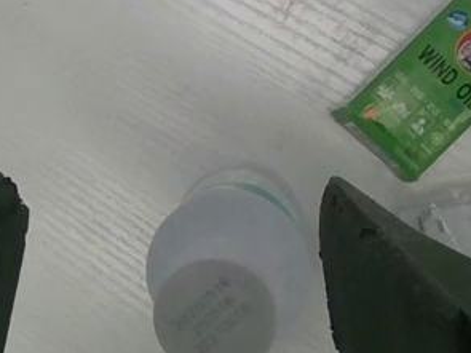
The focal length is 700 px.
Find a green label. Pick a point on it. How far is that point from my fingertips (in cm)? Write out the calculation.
Where the fingertips would meet: pixel (167, 185), depth: about 14.9 cm
Green label: pixel (460, 64), depth: about 22.5 cm
Forward = object depth - fingertip depth = 22.5 - 14.9 = 7.6 cm
Right of the fingertips: about 9.3 cm
Down from the fingertips: about -3.1 cm
Straight-line distance = sqrt(forward^2 + right^2 + down^2) = sqrt(7.6^2 + 9.3^2 + (-3.1)^2) = 12.4 cm
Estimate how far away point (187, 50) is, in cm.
25.8
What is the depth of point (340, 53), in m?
0.249
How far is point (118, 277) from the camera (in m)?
0.263
